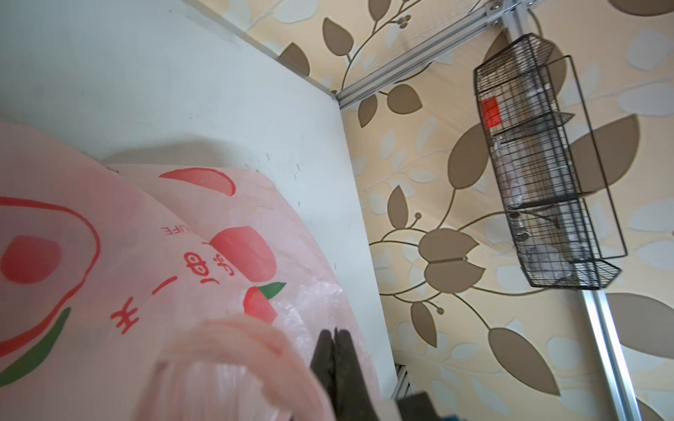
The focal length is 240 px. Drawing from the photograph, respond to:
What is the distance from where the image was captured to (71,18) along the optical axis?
0.212m

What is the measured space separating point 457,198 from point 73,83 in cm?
63.8

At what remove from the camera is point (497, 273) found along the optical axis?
0.530 metres

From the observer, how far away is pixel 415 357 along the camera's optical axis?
63.6cm

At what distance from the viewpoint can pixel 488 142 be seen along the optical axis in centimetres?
47.4

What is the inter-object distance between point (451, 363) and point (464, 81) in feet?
2.100

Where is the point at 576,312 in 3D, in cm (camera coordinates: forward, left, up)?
(46.3, -47.5, -18.8)

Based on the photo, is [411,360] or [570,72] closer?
[570,72]

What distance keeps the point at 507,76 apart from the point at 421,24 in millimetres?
202

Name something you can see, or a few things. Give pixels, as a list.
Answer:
- rolled loop handle (237, 328)

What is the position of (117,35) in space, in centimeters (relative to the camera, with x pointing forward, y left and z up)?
(23.9, 22.3, 16.7)

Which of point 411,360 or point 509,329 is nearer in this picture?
point 509,329

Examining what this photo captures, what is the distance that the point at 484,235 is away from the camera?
0.540 metres

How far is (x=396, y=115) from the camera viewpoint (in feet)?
2.076

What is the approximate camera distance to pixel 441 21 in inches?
20.05

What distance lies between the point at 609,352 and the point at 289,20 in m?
0.801

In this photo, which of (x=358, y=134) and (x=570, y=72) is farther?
(x=358, y=134)

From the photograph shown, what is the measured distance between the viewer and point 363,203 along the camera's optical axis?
27.35 inches
